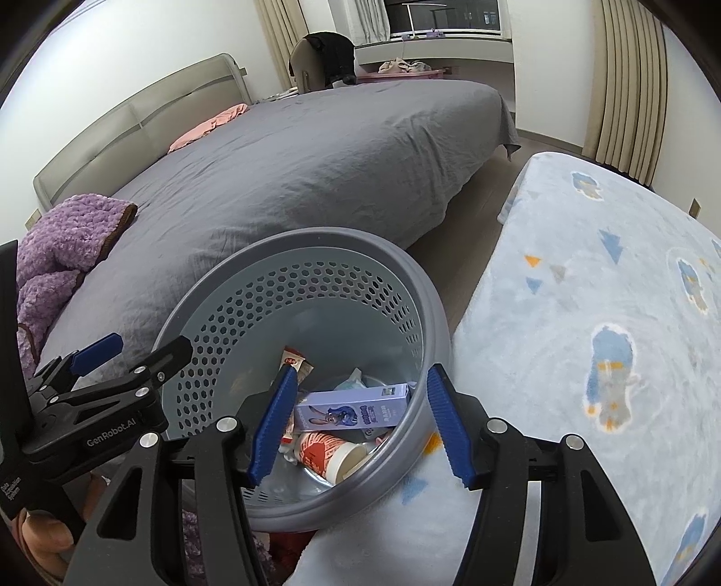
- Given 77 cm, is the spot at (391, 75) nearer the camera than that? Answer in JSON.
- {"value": false}
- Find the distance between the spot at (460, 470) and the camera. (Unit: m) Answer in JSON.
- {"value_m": 0.069}
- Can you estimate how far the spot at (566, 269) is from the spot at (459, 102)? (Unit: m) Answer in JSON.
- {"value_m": 0.698}
